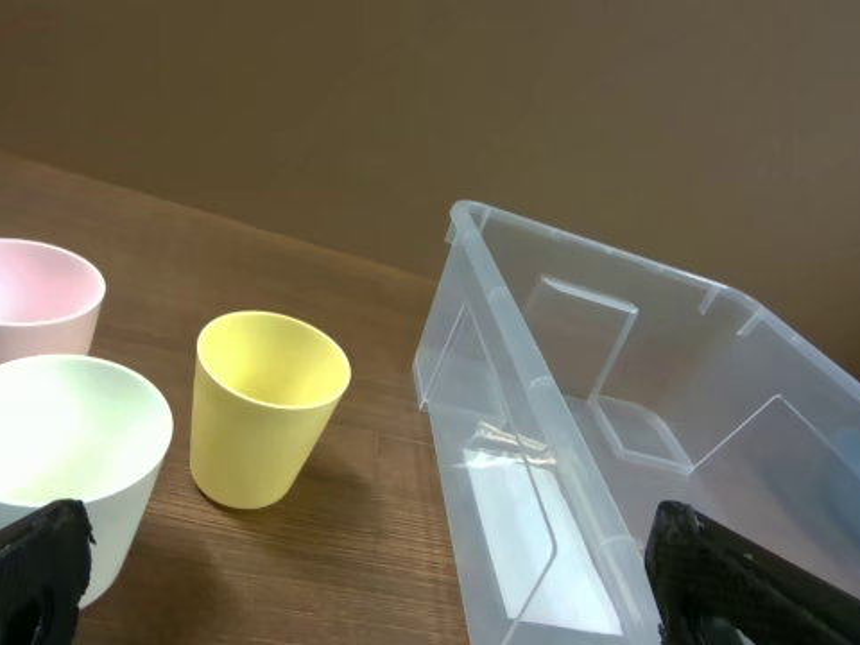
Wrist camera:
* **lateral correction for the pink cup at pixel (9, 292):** Left.
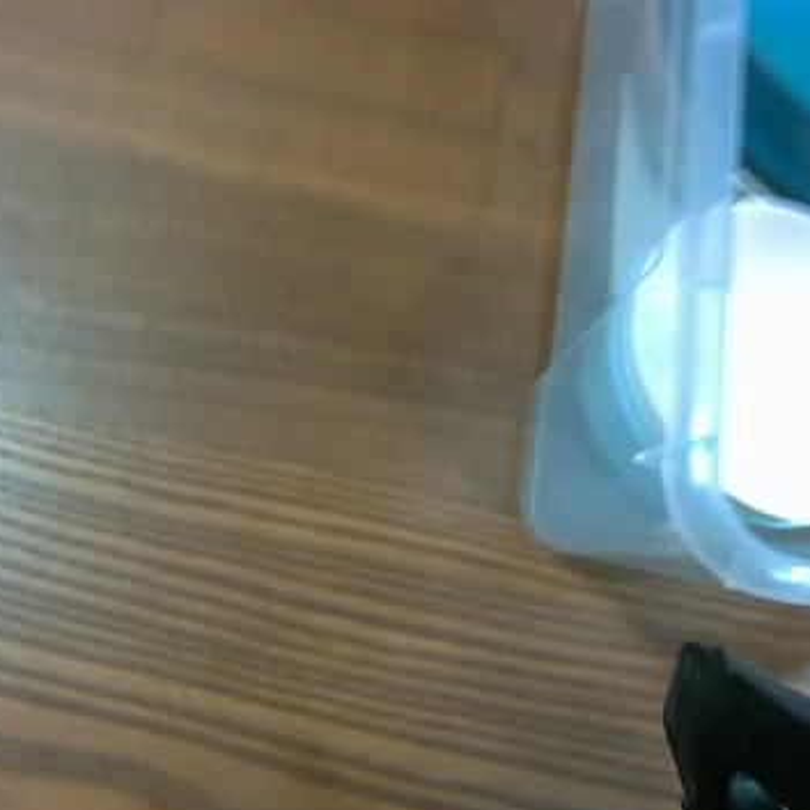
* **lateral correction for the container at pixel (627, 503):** Right.
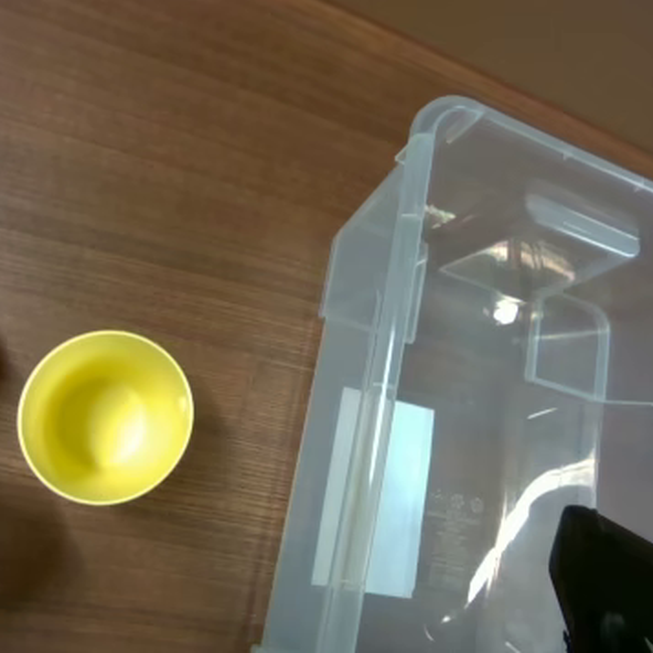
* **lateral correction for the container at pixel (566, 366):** Right.
